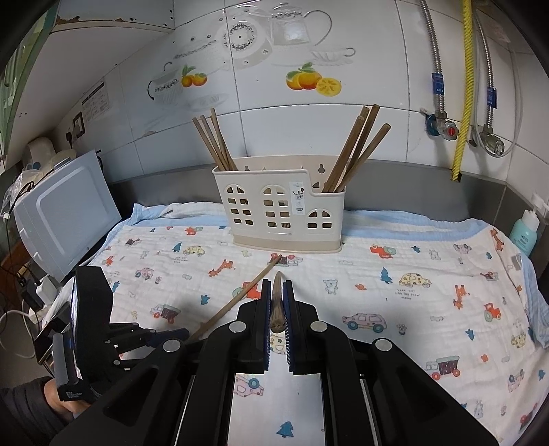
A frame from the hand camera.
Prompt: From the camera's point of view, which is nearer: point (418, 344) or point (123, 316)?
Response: point (418, 344)

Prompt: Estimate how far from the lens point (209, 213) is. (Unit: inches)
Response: 18.3 in

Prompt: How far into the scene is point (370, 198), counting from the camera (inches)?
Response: 15.3 in

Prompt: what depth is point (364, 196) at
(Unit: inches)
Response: 15.3 in

